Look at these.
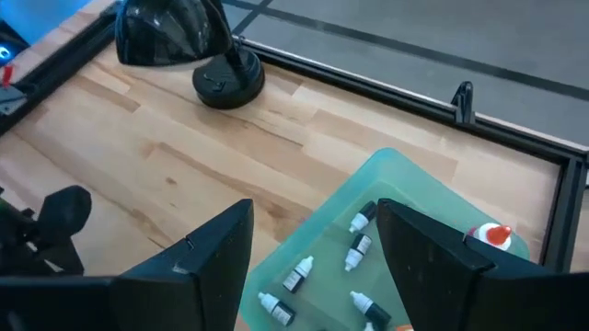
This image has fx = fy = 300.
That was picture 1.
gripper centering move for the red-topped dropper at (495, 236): 6.8 inches to the right; 4.0 inches down
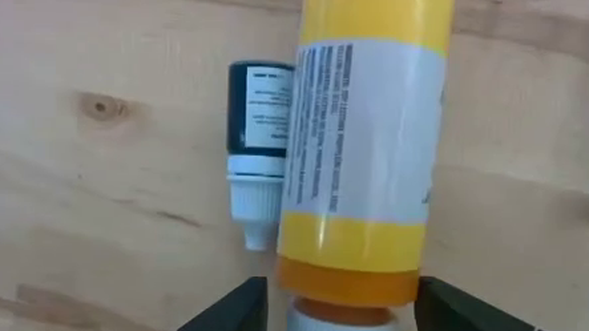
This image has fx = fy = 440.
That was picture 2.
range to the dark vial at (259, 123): 4.2 inches
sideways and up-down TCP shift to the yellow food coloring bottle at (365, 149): 0.0 inches to the right; 1.5 inches up
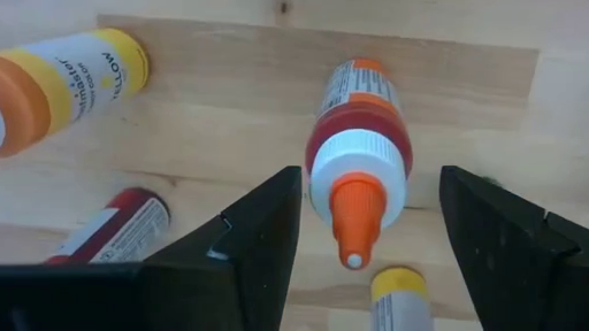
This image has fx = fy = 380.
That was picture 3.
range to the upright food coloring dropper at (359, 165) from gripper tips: 0.6 inches
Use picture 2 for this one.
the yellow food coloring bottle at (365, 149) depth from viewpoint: 3.5 inches
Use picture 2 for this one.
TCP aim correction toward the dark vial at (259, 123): 0.9 inches to the left; 1.7 inches up
